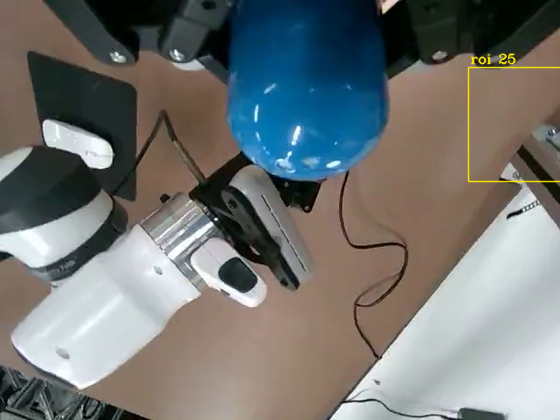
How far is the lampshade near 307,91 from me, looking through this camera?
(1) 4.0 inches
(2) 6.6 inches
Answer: (1) 4.0 inches
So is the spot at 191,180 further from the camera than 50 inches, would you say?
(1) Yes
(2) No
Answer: (2) No
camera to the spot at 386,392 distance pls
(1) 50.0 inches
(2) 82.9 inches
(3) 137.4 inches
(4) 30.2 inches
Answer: (4) 30.2 inches
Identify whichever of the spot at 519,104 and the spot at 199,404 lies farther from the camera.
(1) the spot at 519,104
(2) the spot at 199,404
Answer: (2) the spot at 199,404
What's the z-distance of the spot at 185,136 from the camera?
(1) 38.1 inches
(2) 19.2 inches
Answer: (2) 19.2 inches
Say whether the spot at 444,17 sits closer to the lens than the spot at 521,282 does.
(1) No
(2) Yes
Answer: (2) Yes
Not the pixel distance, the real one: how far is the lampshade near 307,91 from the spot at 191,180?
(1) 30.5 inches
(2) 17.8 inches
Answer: (2) 17.8 inches
